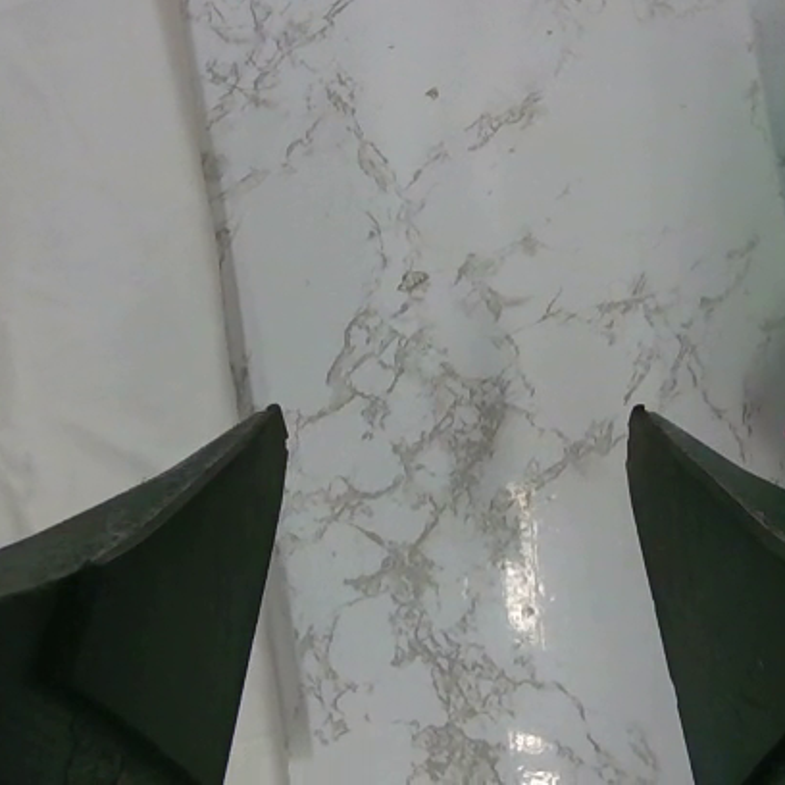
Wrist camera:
[request] Measured only along the gripper's pointing direction, how far away from the fingertips is the white cloth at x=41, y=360?
[reply] I'd say 9.6cm.
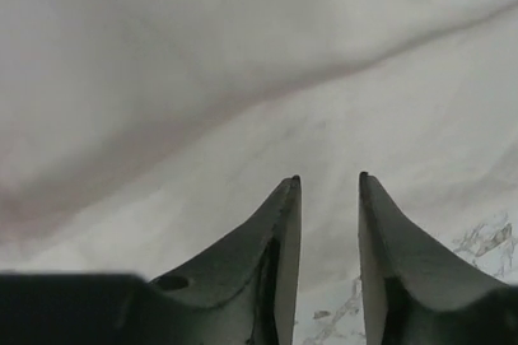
[request] Measured only along the gripper's pointing direction, how far away from the fingertips is the white cloth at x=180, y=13?
[reply] I'd say 7.0cm.
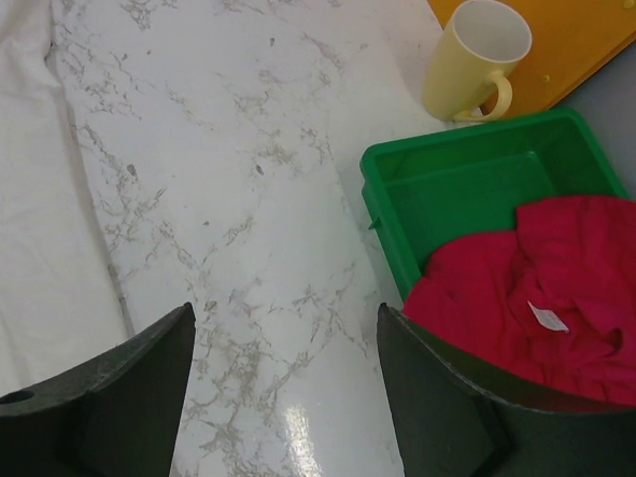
[request] Measured only along the gripper's pointing direction, how far away from the fingertips is the white cloth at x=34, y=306?
[reply] I'd say 12.7cm.
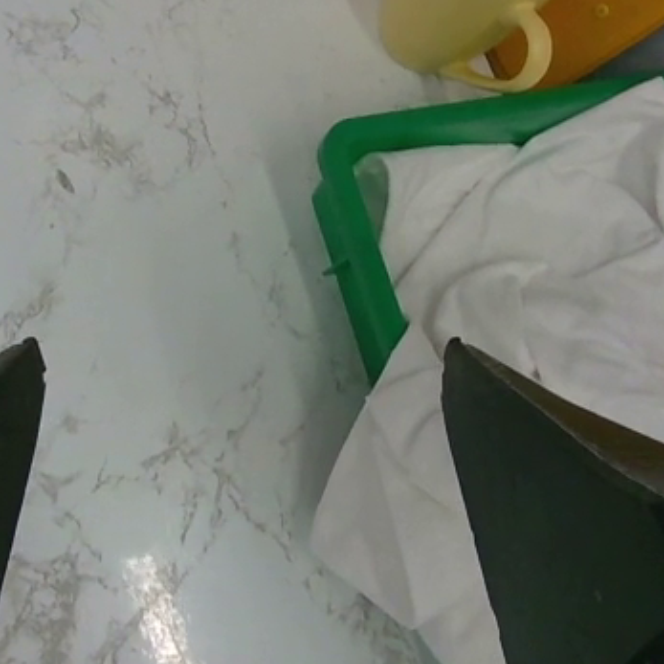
[request] Measured only along the gripper's pointing direction, how far away from the fingertips is the green tray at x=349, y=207?
[reply] I'd say 16.2cm.
